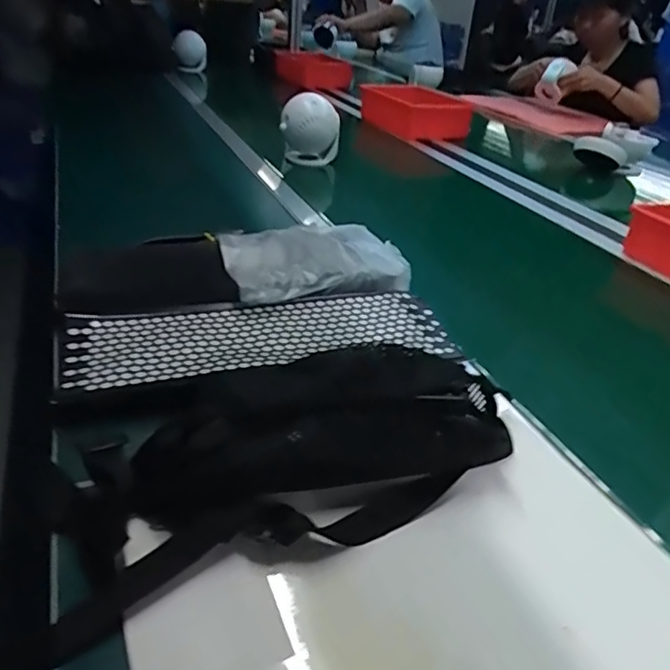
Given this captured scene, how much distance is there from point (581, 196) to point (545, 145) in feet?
2.02

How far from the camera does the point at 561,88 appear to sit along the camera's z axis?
5.676ft

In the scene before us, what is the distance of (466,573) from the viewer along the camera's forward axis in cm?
43.3

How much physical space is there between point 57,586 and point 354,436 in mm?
211

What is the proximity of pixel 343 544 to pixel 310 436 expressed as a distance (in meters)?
0.08

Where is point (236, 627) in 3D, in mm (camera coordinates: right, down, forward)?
(-57, 169, 327)

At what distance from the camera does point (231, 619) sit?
331mm

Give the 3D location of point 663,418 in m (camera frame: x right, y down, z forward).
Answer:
(0.507, 0.128, 0.874)

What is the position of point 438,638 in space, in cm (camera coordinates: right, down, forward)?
(7.8, 22.9, 42.6)

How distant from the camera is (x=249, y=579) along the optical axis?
1.160ft

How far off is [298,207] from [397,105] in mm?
452

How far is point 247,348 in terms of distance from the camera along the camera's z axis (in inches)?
21.23

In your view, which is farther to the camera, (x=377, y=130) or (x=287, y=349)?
(x=377, y=130)

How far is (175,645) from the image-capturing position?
0.32 meters

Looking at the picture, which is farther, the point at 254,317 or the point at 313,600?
the point at 254,317

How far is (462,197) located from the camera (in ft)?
4.42

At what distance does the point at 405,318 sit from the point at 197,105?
1.64m

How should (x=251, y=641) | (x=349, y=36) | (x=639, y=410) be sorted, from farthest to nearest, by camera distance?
(x=349, y=36), (x=639, y=410), (x=251, y=641)

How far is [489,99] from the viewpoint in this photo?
1823 millimetres

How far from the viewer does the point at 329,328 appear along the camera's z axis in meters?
0.58

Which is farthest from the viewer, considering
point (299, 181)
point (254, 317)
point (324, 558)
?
point (299, 181)

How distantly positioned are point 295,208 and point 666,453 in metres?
0.76

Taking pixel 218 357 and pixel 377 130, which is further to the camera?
pixel 377 130
